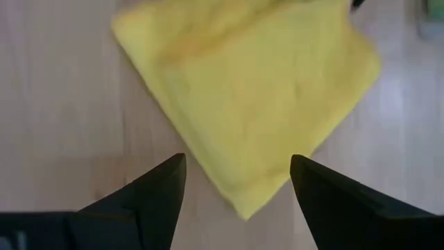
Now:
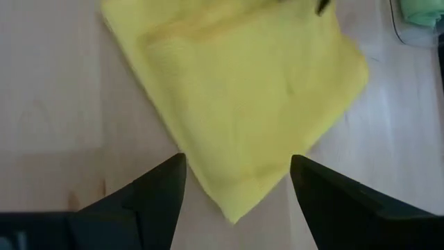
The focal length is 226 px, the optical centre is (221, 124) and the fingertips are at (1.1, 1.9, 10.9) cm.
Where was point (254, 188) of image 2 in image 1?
[264, 185]
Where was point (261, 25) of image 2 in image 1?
[268, 30]
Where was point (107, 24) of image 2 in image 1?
[121, 46]
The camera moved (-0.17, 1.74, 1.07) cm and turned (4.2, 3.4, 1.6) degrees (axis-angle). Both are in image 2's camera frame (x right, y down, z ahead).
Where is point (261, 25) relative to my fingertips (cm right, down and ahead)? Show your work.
Match in image 1: (268, 30)
Lens distortion: small
Corrected for the turn = (268, 30) rotated by (-4.2, -3.4, -1.6) degrees = (251, 49)
Parallax in y = 49 - 25 = 24 px
Pixels from centre = 49 - 124 = -75 px
Depth = (focal length × move down - pixels from centre × move ahead) / parallax = (226 × 1.74 - (-75) × 1.07) / 24 = (393.24 - (-80.25)) / 24 = 473.49 / 24 = 19.7 cm
Right of the camera = (x - centre x) × depth / focal length = (261 - 221) × 19.7 / 226 = 3.5 cm
Down from the camera = (y - centre y) × depth / focal length = (25 - 124) × 19.7 / 226 = -8.6 cm
From the fingertips = (right, down, depth) - fingertips = (3.5, -8.6, 19.7) - (1.1, 1.9, 10.9) = (2.4, -10.5, 8.8) cm
If I closed now, would that point be between the fingertips? no
